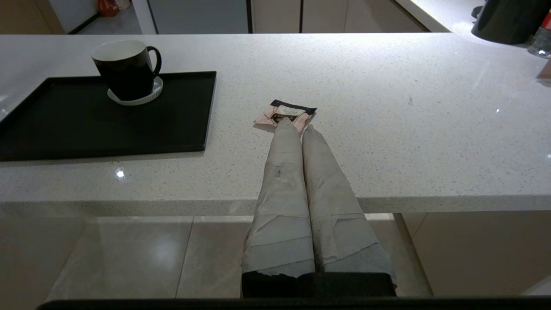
The straight-line distance between the surface at x=177, y=233 and the surface at x=412, y=156 is 1.14 metres.
Looking at the surface at x=97, y=16 and the surface at x=171, y=243, the one further back is the surface at x=97, y=16.
Going straight from the surface at x=134, y=226 to the surface at x=171, y=243 covers 0.21 metres.
Judging by eye, the surface at x=193, y=290 is 1.12 metres from the camera.
The surface at x=134, y=226 has a depth from the camera of 1.30 metres.
